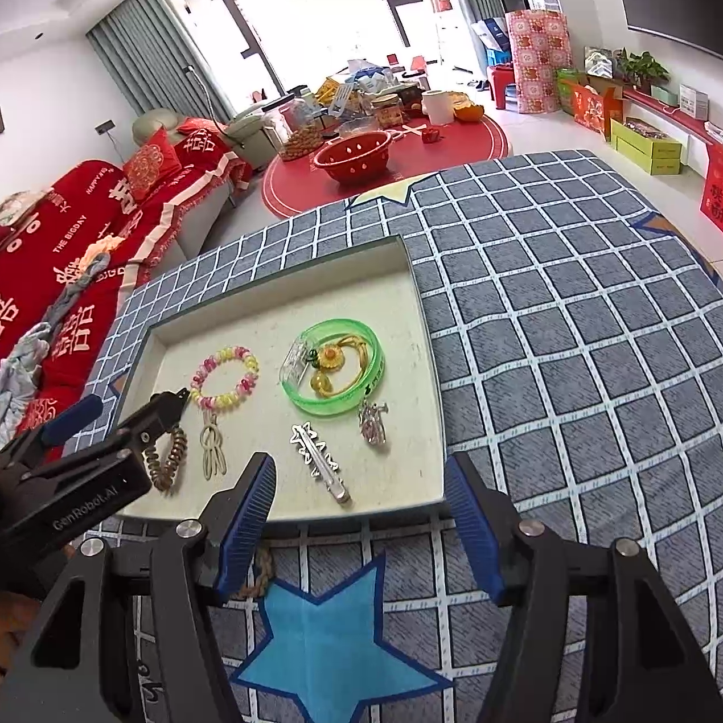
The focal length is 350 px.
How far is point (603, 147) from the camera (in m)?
1.214
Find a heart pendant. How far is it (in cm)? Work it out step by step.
Position in the image: (374, 424)
Opposite edges: (371, 447), (373, 403)
Apparent span = sqrt((373 - 371)^2 + (447 - 403)^2) = 44 px
Real span: about 2.8 cm
Depth = focal length * real span / apparent span = 350 * 2.8 / 44 = 22.3 cm
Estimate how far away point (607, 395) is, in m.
0.173
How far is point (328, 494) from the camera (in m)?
0.202
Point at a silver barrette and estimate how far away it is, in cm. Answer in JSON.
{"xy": [323, 461], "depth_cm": 20.7}
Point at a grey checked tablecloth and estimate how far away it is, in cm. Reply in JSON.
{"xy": [596, 382], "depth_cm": 18.1}
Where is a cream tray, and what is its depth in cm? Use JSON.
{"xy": [277, 279], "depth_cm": 30.2}
